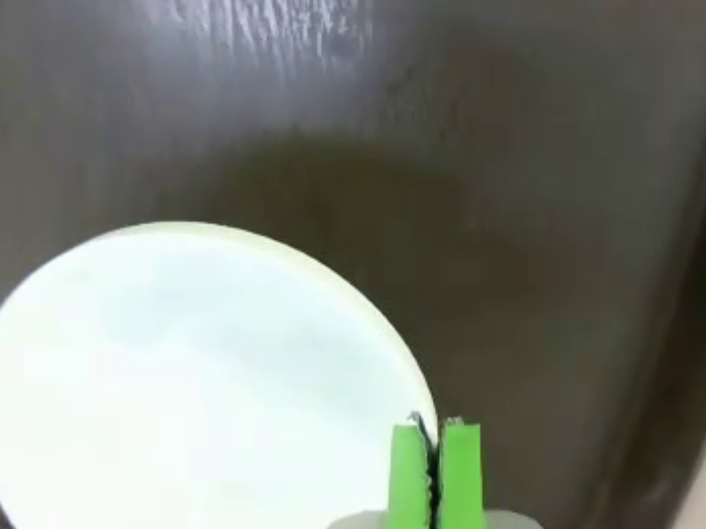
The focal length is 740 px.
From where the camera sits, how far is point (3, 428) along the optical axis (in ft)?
0.598

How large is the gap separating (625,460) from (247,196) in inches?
6.64

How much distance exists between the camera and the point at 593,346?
24.3cm

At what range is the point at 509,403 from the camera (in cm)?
25.2

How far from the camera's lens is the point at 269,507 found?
19.0cm

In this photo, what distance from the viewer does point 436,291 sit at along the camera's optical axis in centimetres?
23.7

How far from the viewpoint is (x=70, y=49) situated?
0.211 meters

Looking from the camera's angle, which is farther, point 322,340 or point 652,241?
point 652,241

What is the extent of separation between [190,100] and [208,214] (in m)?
0.037

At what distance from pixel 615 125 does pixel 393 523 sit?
0.147 metres

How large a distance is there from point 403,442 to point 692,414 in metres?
0.140

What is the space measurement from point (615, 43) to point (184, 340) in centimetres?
14.8

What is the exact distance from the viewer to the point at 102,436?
0.187 meters

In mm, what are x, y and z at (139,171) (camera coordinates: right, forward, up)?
(-68, 226, 29)

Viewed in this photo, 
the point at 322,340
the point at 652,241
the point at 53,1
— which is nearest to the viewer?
the point at 322,340

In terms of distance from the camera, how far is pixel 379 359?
0.166 m

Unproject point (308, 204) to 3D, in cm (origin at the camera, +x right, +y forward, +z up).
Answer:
(-1.4, 22.8, 1.9)

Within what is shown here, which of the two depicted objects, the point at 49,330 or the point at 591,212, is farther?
the point at 591,212

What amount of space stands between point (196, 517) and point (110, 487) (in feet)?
0.083

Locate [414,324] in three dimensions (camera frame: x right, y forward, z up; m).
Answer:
(0.020, 0.242, -0.020)

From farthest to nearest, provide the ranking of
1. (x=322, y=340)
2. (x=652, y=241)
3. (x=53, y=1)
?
(x=652, y=241)
(x=53, y=1)
(x=322, y=340)

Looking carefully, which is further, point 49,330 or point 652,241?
point 652,241

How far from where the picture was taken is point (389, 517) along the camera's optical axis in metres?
0.121
